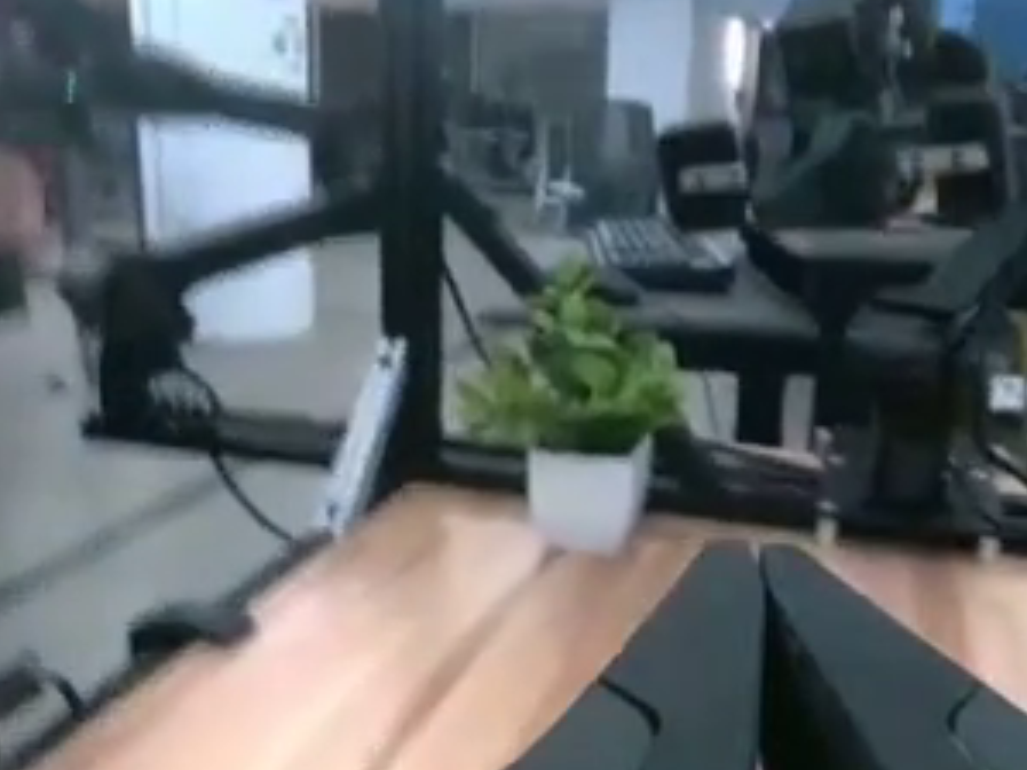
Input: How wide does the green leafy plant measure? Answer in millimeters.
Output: About 108 millimeters, judging by the image.
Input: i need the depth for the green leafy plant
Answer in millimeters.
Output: It's roughly 676 millimeters from the lens.
